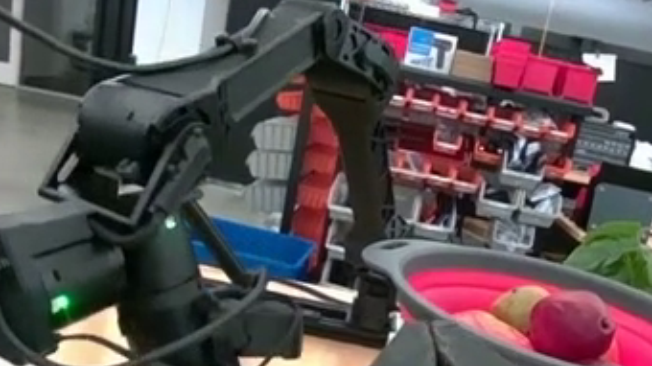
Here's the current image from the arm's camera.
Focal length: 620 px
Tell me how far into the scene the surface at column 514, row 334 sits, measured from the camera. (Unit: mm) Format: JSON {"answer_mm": 365}
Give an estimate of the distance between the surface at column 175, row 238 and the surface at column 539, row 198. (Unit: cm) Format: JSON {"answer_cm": 224.6}
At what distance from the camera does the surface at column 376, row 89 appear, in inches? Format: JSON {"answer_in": 22.1}
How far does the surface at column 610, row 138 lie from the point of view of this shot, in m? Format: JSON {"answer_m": 4.845}
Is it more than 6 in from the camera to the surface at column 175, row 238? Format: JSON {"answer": true}
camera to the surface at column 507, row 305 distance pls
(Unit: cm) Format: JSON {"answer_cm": 39.8}
